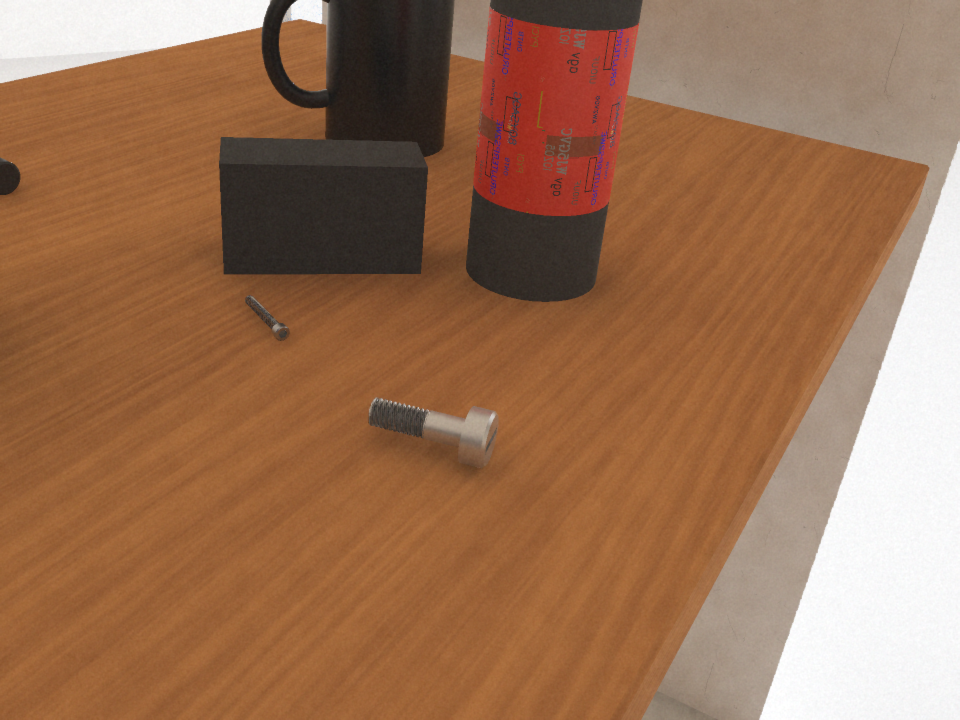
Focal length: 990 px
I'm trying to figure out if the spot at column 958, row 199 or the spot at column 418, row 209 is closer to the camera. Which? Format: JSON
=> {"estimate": "spot at column 418, row 209"}
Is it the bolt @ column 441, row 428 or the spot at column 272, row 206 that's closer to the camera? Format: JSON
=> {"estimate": "bolt @ column 441, row 428"}
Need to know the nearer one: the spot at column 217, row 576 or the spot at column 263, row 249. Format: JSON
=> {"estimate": "spot at column 217, row 576"}
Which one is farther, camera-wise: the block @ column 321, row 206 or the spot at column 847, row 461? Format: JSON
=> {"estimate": "spot at column 847, row 461"}
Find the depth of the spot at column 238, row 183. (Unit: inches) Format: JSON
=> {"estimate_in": 16.0}
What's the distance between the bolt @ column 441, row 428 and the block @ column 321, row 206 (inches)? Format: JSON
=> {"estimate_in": 5.6}
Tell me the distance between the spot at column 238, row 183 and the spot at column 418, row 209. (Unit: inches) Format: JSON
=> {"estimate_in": 3.0}
